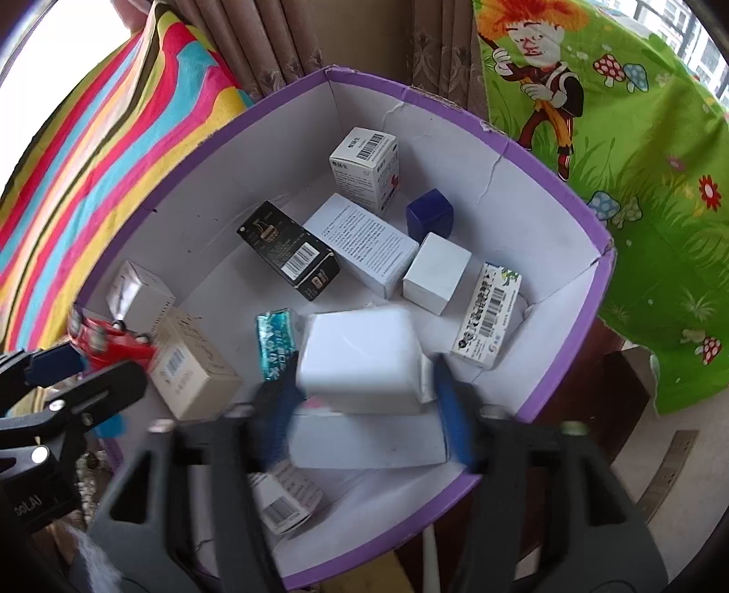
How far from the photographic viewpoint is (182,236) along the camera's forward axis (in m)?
0.193

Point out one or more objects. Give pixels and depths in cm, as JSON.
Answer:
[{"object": "dark blue cube box", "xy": [430, 215], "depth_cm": 19.2}, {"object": "black barcoded carton", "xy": [291, 251], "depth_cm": 20.2}, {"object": "blurred plain white carton", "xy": [360, 361], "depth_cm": 9.2}, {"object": "small white cube box", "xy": [437, 274], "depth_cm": 18.0}, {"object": "long white printed carton", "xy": [364, 242], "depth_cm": 20.1}, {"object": "teal foil packet", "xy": [275, 342], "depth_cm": 19.2}]

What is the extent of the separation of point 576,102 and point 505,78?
0.093 metres

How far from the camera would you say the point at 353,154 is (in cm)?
18.9

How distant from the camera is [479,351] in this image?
0.179 meters

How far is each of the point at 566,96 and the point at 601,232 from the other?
0.776 ft

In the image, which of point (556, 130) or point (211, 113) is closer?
point (211, 113)

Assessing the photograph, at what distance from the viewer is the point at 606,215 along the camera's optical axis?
24.6cm

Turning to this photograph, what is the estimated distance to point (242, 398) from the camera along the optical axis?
20.2 cm

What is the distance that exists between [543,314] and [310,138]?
9.25 inches

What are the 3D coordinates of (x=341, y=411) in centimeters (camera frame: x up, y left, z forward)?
(-6.0, 1.3, 12.1)

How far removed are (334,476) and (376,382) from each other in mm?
153

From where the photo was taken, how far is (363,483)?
0.173 meters

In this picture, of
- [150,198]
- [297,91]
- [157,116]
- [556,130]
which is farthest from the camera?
[556,130]

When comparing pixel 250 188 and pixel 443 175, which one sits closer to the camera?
pixel 443 175

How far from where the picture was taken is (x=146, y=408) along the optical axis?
15.4cm

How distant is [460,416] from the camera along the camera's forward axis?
0.257ft

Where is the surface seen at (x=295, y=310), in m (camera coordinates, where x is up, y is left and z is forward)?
(-0.023, 0.061, 0.226)
